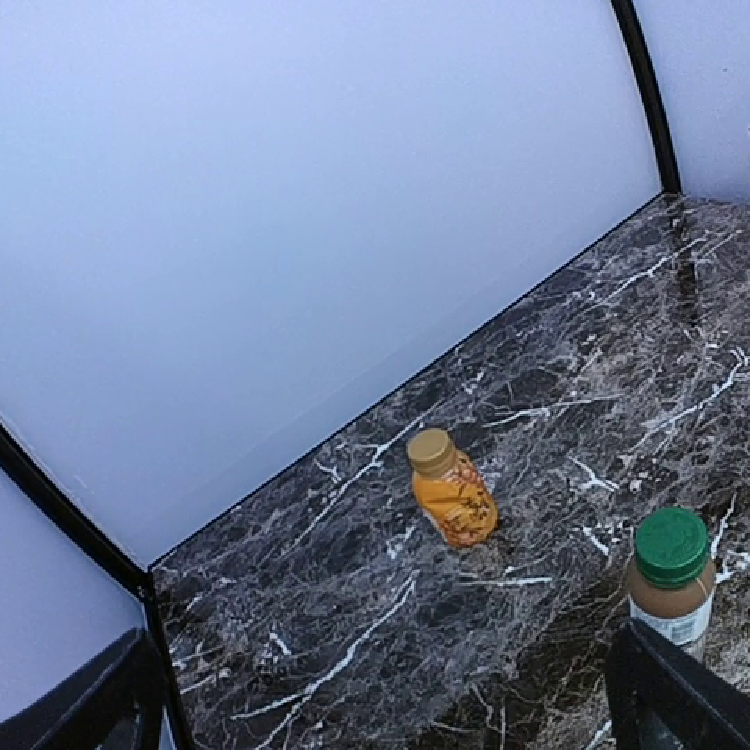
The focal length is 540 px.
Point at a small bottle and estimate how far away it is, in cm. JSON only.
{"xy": [452, 492], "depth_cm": 45.6}
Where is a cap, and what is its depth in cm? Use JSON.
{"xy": [671, 539], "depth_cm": 23.4}
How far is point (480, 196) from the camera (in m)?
0.760
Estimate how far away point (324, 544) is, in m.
0.577
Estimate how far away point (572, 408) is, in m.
0.579
